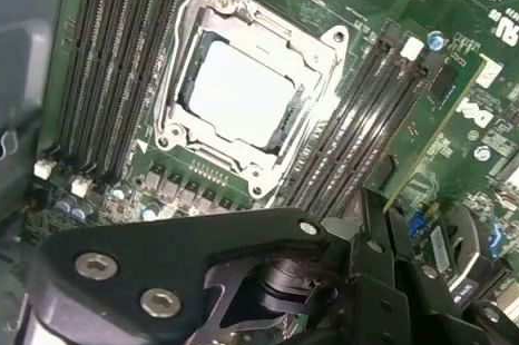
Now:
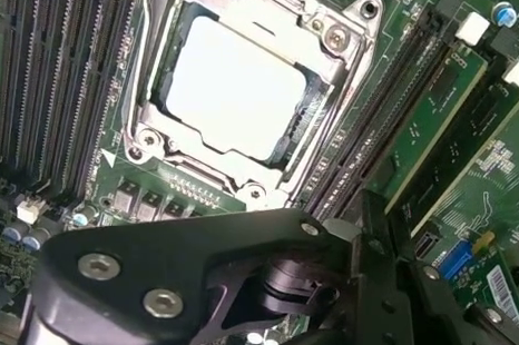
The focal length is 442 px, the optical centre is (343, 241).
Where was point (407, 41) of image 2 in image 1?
[366, 59]
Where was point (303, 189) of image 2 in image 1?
[292, 170]
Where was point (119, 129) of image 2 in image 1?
[152, 124]
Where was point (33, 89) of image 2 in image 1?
[88, 93]
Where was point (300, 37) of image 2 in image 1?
[288, 56]
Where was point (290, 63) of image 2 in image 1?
[281, 75]
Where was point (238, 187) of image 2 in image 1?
[242, 168]
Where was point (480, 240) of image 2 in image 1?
[430, 210]
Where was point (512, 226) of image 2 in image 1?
[455, 199]
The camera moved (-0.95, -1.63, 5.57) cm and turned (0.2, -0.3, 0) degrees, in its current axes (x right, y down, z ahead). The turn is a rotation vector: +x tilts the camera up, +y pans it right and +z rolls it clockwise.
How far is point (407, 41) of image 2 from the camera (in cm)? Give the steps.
Match in image 1: (366, 59)
Lens distortion: small
Without the rotation = (366, 59) rotated by (-0.2, 0.3, 0) degrees = (368, 61)
Disparity in x = 368 - 407 = -39 px
Pixels from centre = 368 - 343 = 25 px
Depth = (focal length · move right - pixels from centre · move ahead) / disparity = (442 · (-0.95) - 25 · 5.57) / (-39) = (-419.9 - 139.25) / (-39) = -559.15 / (-39) = 14.3 cm
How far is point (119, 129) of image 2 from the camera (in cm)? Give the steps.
Match in image 1: (152, 124)
Lens distortion: small
Without the rotation = (152, 124) rotated by (-0.2, 0.3, 0) degrees = (155, 126)
Disparity in x = 155 - 119 = 36 px
Pixels from centre = 155 - 343 = -188 px
Depth = (focal length · move right - pixels from centre · move ahead) / disparity = (442 · (-0.95) - (-188) · 5.57) / 36 = (-419.9 - (-1047.16)) / 36 = 627.26 / 36 = 17.4 cm
